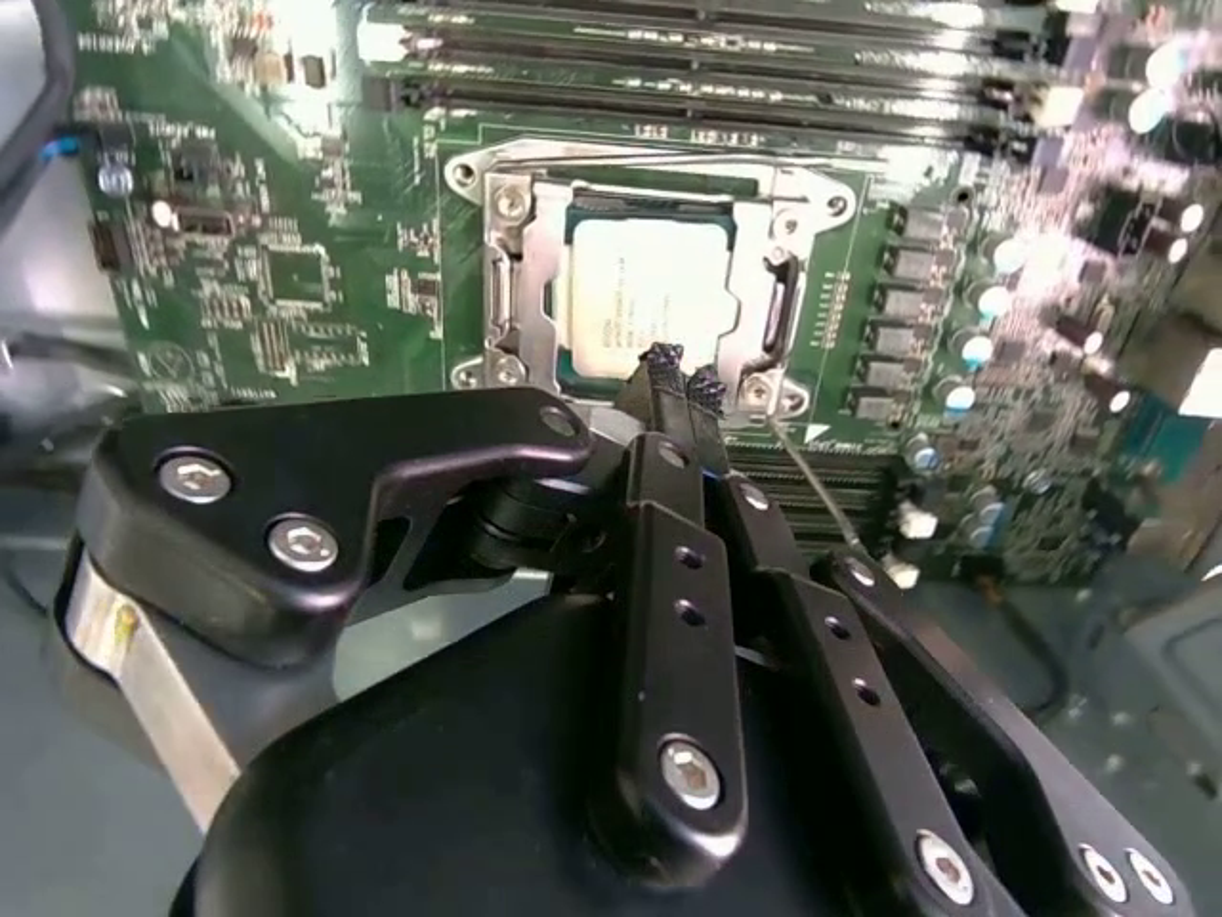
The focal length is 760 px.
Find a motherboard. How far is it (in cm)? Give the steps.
Position in the image: (927, 228)
Edge pixels: (115, 292), (1209, 292)
Size in pixels = 1209 - 115 = 1094 px
Actual size ≈ 28.9 cm
Distance = focal length * actual size / size in pixels = 760 * 28.9 / 1094 = 20.1 cm
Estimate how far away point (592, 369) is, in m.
0.207
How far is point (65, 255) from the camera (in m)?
0.213
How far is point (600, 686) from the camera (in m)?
0.075
